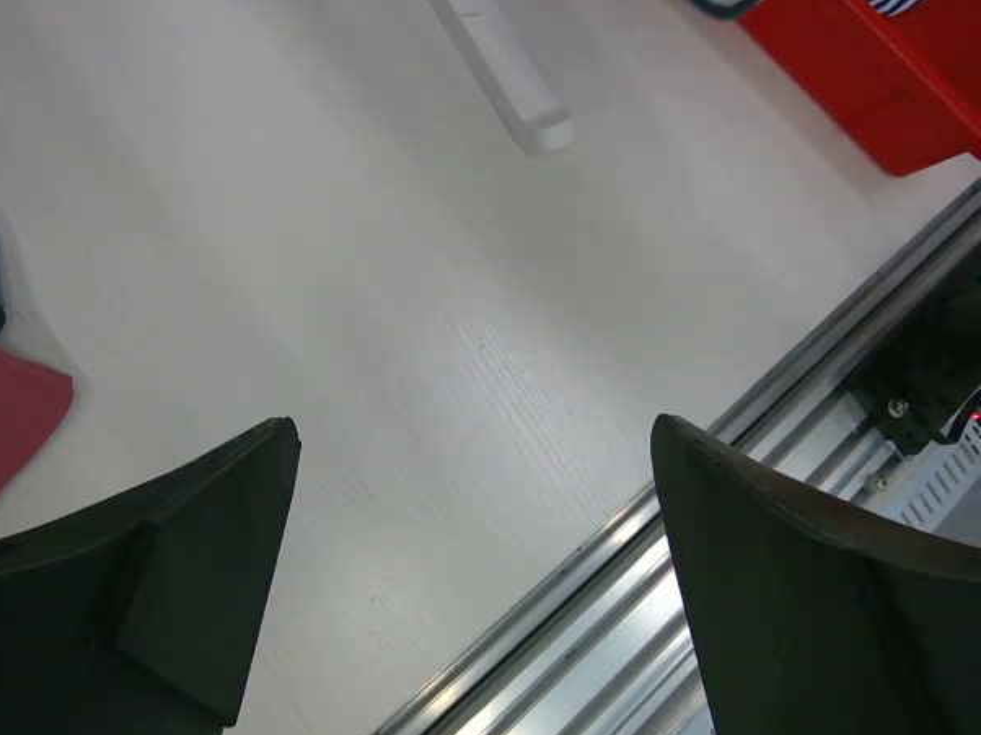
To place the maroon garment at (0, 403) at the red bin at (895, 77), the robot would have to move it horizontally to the right in the image.
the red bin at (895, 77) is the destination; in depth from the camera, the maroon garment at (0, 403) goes farther
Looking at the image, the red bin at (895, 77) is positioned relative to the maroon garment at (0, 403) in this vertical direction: up.
